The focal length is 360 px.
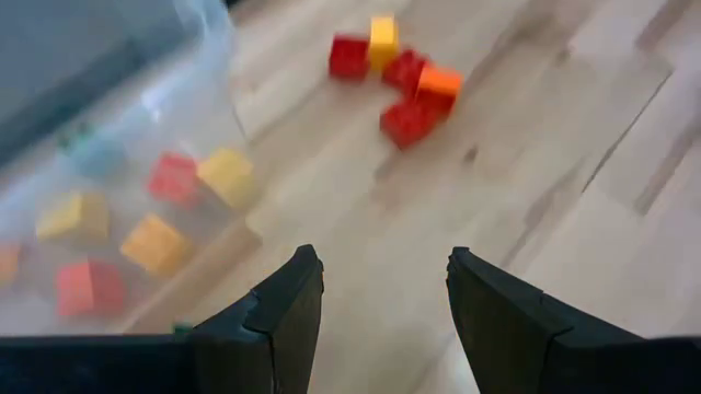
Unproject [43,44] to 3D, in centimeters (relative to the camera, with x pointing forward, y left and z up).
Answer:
(24.5, 21.6, 10.9)

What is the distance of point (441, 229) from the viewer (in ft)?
0.871

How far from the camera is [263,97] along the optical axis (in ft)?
1.031

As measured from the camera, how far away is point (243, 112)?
0.309m

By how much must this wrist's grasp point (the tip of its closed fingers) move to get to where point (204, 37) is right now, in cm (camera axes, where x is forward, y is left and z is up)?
(3.5, 7.1, 8.6)

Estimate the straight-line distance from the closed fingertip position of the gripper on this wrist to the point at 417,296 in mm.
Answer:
150

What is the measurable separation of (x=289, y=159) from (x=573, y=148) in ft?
0.765

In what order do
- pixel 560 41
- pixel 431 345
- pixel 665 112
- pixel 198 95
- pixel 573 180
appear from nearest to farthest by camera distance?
pixel 198 95, pixel 431 345, pixel 573 180, pixel 665 112, pixel 560 41

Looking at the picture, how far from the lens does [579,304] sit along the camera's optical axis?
0.243 metres

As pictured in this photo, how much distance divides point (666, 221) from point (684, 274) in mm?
39

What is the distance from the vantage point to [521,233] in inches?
10.35

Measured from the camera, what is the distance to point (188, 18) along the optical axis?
15.2 cm

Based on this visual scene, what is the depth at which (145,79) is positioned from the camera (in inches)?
12.68

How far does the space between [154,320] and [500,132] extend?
0.300 metres

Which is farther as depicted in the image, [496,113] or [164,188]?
[496,113]

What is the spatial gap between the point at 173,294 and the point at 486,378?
23.4 cm

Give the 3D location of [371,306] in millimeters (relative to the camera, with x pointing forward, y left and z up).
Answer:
(245, -13, -74)

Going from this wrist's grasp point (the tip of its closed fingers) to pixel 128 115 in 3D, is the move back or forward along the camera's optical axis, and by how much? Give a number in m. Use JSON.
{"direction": "forward", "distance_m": 0.020}

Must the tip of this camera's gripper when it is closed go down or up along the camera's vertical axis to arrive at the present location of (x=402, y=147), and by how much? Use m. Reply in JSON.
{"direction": "up", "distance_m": 0.062}

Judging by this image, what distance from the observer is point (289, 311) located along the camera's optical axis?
0.223 ft

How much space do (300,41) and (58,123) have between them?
223mm

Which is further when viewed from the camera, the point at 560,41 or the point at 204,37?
the point at 560,41

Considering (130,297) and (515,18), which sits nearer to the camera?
(130,297)

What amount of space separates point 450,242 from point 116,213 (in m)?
0.257

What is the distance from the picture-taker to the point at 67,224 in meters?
0.236

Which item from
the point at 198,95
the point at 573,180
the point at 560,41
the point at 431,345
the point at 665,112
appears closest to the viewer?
the point at 198,95

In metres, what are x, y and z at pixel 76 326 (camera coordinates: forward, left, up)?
(0.244, 0.193, -0.088)
